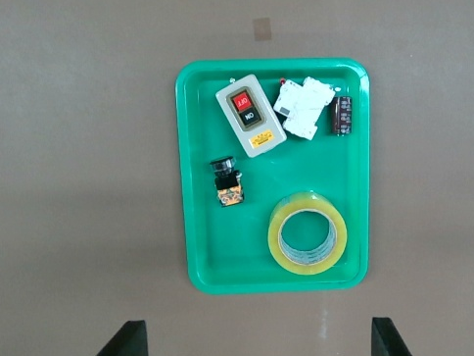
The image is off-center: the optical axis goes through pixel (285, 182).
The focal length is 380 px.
### Express the tape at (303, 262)'s location in a fingertip-centered frame whose axes match the camera (x right, y down, z forward). Units: inches.
[1.4, 2.0, 14.8]

